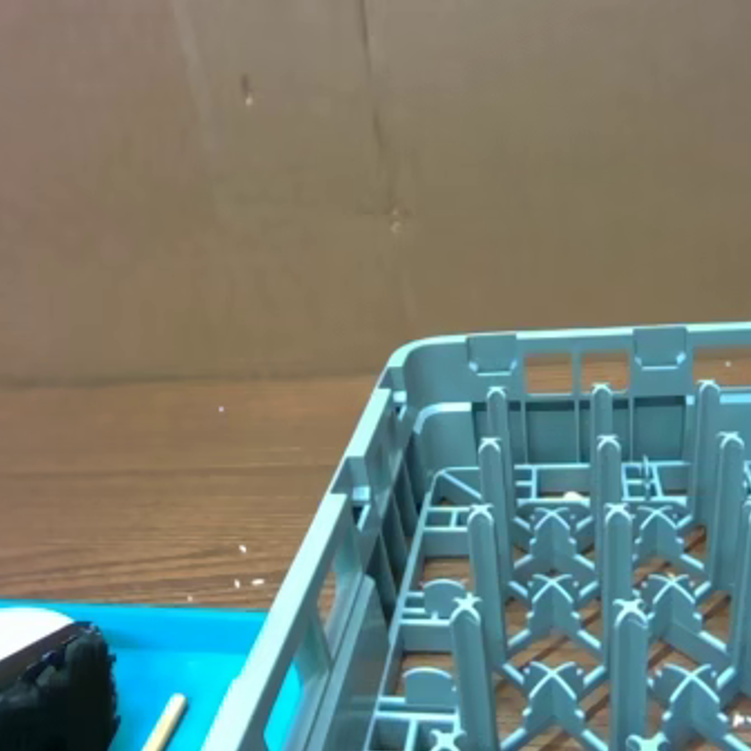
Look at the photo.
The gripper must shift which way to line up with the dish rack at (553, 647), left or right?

right

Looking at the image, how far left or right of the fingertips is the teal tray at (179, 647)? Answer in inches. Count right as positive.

-5.4

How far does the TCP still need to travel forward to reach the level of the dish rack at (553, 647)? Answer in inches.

7.0

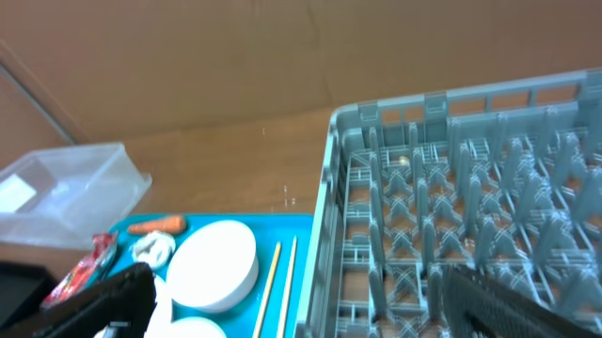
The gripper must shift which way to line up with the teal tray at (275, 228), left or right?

left

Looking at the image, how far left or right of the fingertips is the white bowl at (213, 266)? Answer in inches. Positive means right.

-4.2

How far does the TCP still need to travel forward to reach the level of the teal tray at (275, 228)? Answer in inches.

12.2

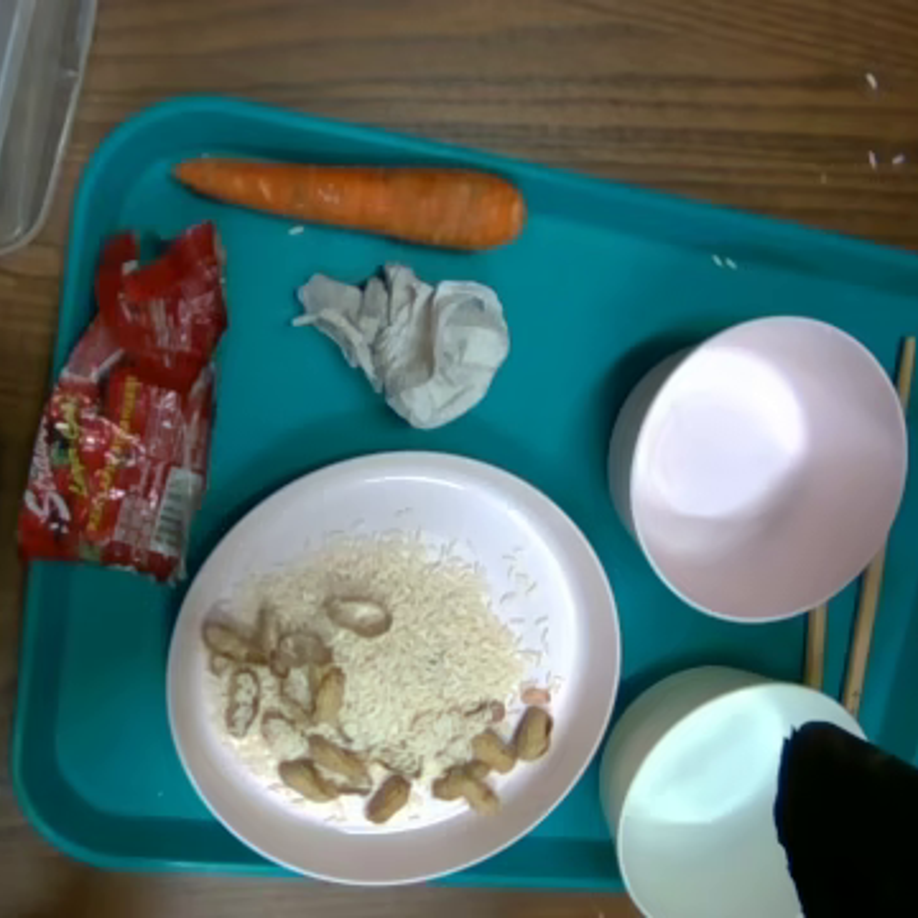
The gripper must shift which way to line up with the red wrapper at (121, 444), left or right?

left

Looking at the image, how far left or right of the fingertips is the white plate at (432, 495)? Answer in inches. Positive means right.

+0.7

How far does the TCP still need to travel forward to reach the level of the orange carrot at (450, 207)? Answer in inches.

9.4

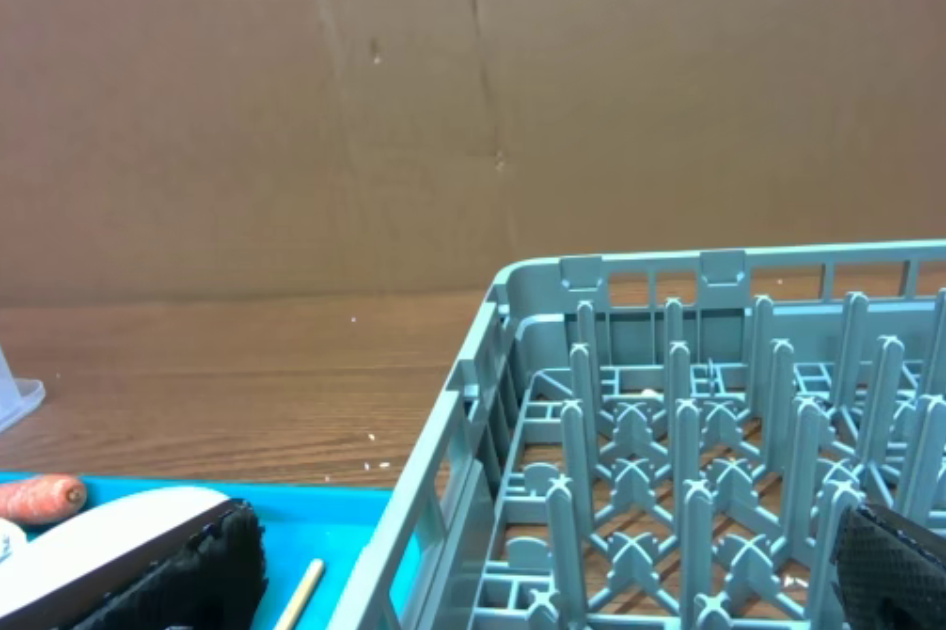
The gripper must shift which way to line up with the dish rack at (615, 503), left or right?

right

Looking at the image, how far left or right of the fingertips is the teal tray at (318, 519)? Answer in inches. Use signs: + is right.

-5.4

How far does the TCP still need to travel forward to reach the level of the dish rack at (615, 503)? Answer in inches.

7.2

